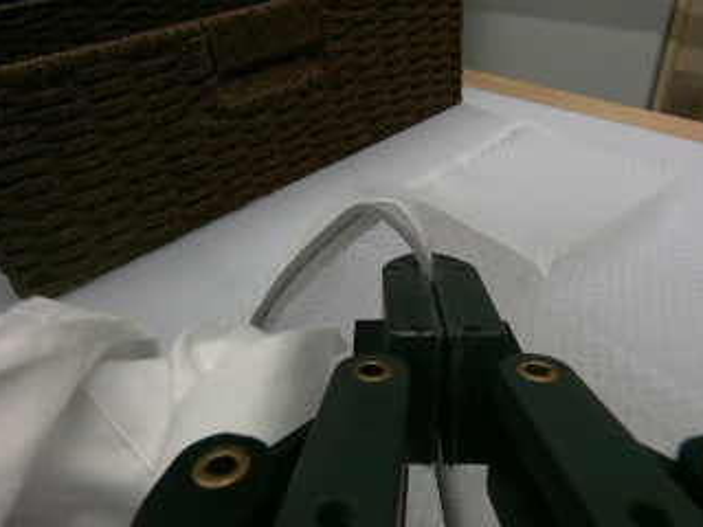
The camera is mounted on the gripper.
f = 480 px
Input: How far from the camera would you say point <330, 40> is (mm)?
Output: 325 millimetres
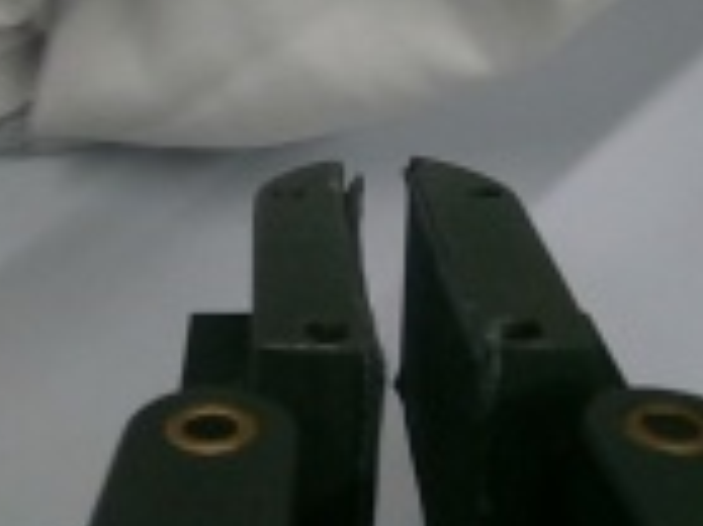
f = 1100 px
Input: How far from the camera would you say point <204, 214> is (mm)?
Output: 135 millimetres
